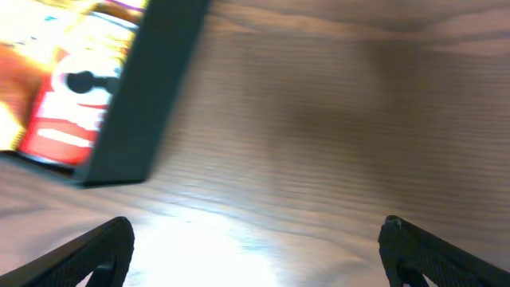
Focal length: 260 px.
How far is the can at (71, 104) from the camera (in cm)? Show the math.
Physical size ≈ 10.1 cm
Edge pixels: (48, 163), (108, 15)
Size in the image = sqrt((108 - 48)^2 + (163 - 15)^2) = 160 px
Distance from the camera = focal length * physical size / size in the image = 260 * 10.1 / 160 = 16.4 cm
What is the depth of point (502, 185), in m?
0.202
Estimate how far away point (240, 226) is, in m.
0.212
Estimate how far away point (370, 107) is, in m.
0.217
